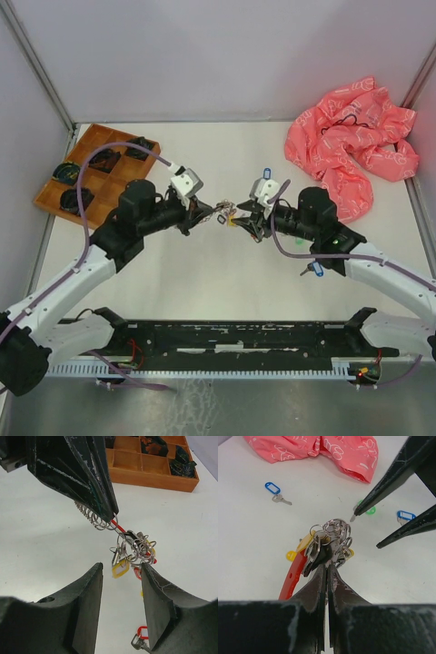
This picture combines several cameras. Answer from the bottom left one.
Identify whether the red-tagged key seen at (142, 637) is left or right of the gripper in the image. Right.
